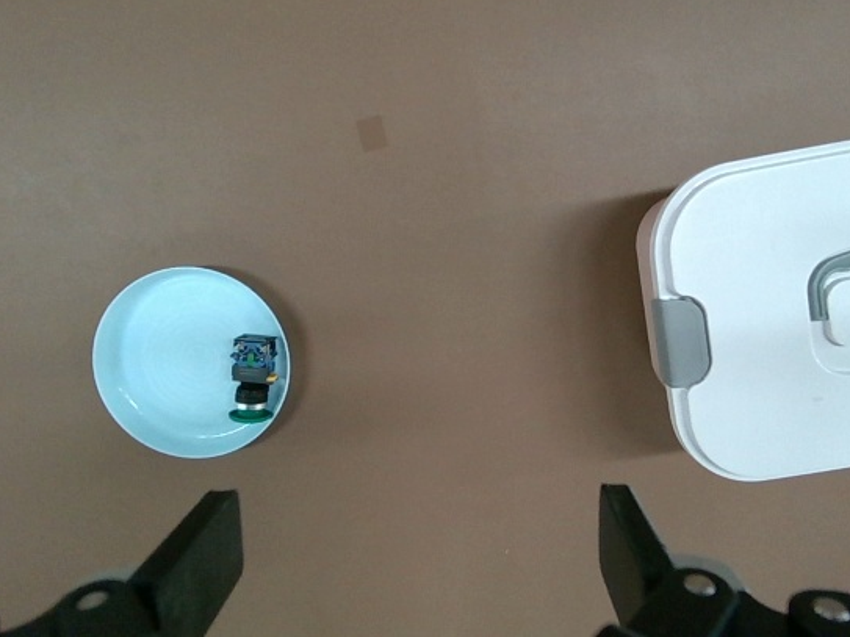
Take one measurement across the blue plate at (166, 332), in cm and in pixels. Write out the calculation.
True size ≈ 18.2 cm
Edges: (191, 268), (191, 457)
Size in the image = 457 - 268 = 189 px
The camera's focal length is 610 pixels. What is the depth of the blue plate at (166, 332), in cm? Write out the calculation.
Distance from the camera = focal length · true size / size in the image = 610 · 18.2 / 189 = 58.7 cm
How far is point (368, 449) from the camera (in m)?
0.596
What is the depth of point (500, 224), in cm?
57.2
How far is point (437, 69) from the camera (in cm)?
55.5
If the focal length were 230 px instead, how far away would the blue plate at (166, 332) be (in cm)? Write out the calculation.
Distance from the camera = focal length · true size / size in the image = 230 · 18.2 / 189 = 22.1 cm
